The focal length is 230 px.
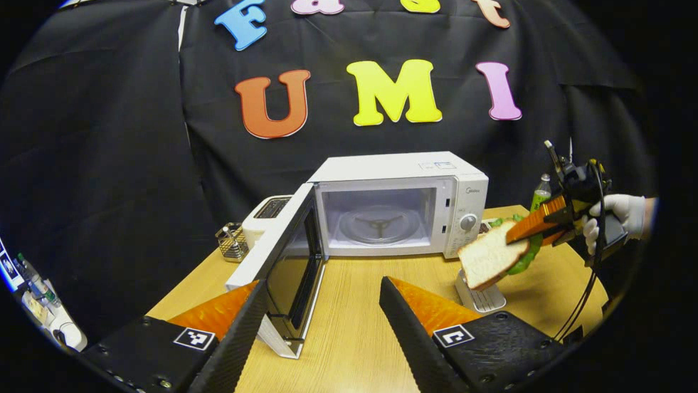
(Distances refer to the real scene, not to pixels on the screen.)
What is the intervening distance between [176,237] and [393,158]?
2.813ft

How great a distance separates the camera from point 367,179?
1.521ft

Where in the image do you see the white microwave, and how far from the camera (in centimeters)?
(400, 201), 67.8 centimeters

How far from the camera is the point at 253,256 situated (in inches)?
9.32

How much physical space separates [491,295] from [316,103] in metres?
0.831

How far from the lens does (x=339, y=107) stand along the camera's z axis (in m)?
0.772

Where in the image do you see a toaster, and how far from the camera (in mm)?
(265, 211), 534 mm

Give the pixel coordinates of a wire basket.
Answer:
(229, 240)

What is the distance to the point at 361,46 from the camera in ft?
2.244

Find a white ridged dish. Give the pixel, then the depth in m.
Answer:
[476,297], 0.336 m

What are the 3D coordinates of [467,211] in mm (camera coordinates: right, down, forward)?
(260, 40, 448)

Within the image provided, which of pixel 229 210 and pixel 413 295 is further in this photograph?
pixel 229 210

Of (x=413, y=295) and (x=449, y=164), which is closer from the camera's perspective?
(x=413, y=295)

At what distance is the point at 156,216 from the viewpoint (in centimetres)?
60.9

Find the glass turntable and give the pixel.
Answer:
(378, 224)

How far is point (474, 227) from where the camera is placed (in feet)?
1.519

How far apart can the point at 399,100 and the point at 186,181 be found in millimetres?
903

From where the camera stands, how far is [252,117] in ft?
2.456

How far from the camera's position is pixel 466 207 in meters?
0.444

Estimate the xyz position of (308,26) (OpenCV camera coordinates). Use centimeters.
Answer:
(-13.6, -74.6, 63.8)

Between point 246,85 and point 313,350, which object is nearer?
point 313,350

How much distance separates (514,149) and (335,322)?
952mm
